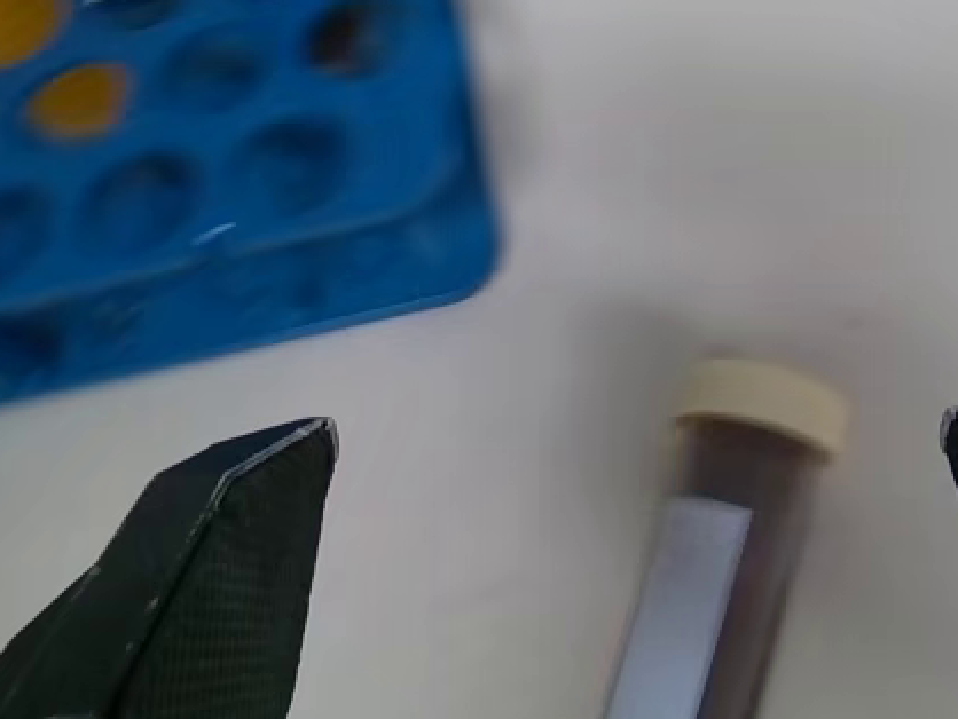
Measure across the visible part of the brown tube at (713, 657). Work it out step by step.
Physical size ≈ 2.5 cm
Edge pixels: (628, 635), (765, 671)
Size in pixels = √((765 − 628)² + (671 − 635)²) = 142 px
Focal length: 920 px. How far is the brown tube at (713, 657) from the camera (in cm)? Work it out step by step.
Depth = focal length × physical size / size in pixels = 920 × 2.5 / 142 = 16.2 cm
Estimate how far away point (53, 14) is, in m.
0.219
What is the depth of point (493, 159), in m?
0.236
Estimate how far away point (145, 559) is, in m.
0.066
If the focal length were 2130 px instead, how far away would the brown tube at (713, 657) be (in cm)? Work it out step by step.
Depth = focal length × physical size / size in pixels = 2130 × 2.5 / 142 = 37.5 cm
